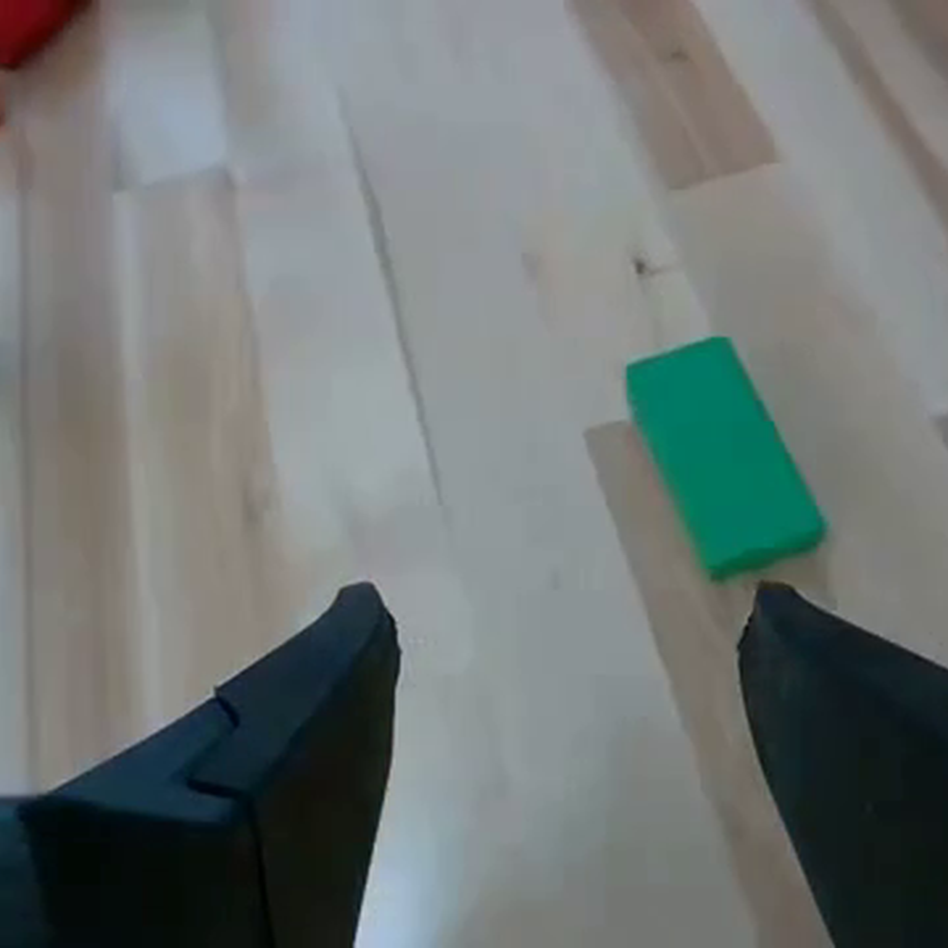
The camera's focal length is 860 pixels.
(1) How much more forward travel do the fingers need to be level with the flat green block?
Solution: Roughly 0.11 m.
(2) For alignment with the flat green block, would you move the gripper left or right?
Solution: Right.
